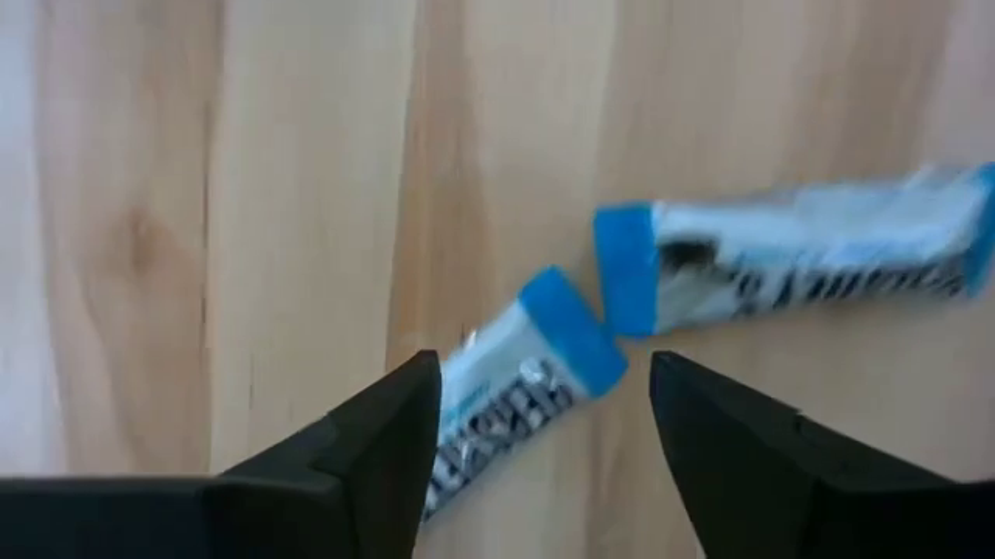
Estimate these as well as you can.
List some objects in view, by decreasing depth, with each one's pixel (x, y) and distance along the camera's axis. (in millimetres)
1. blue and white packet: [546, 354], 125 mm
2. blue and white packet: [664, 266], 115 mm

